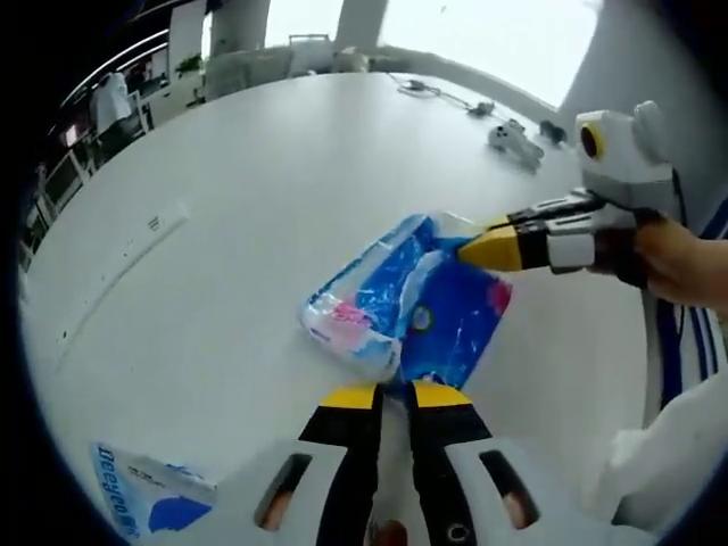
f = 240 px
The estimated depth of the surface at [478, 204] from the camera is two hundred sixty-seven millimetres.
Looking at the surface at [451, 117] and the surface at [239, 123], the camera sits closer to the surface at [239, 123].
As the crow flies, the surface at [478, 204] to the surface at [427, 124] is two hundred sixty-five millimetres.
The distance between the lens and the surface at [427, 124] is four hundred nine millimetres.
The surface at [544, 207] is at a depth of one hundred fifty-seven millimetres.
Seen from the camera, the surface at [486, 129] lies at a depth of five hundred five millimetres.
